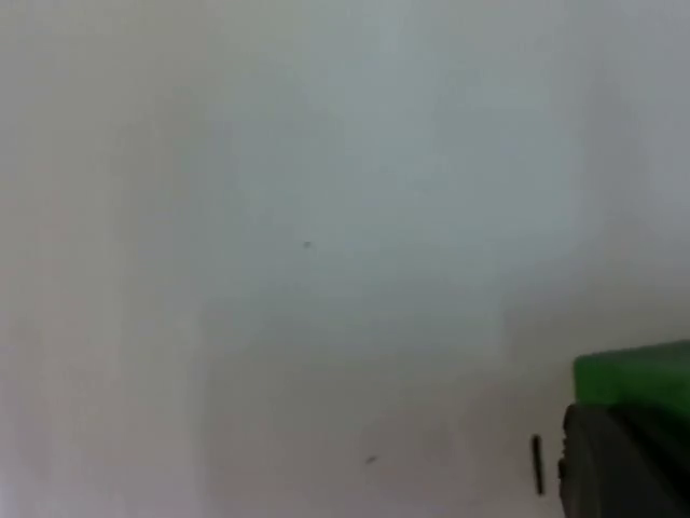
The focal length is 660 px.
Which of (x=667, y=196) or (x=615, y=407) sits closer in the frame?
(x=615, y=407)

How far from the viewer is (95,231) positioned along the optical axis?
0.418 feet

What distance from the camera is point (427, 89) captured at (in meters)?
0.14

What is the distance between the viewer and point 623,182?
154mm

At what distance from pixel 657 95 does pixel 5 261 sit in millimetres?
146

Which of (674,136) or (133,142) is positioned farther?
(674,136)

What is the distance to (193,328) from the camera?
5.11 inches

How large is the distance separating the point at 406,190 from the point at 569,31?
2.18 inches

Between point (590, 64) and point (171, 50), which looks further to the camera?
point (590, 64)

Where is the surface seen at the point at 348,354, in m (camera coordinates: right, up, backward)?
(0.000, -0.017, -0.137)

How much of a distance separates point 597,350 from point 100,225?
109mm

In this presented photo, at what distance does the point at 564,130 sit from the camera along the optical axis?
5.99 inches

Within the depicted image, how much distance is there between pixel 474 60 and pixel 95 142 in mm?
83

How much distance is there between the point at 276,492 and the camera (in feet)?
0.43

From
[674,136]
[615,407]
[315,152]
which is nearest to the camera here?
[615,407]

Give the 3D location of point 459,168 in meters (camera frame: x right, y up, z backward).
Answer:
(0.024, 0.022, -0.146)

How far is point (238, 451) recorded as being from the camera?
130 millimetres

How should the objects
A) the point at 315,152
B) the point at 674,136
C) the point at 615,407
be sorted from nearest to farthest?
the point at 615,407 → the point at 315,152 → the point at 674,136

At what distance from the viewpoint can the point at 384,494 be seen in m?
0.14

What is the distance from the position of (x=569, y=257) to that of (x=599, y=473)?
0.07m

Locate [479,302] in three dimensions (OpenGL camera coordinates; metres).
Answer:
(0.028, -0.007, -0.144)

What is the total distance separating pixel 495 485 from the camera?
0.14 metres

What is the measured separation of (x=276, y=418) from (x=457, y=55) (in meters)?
0.09
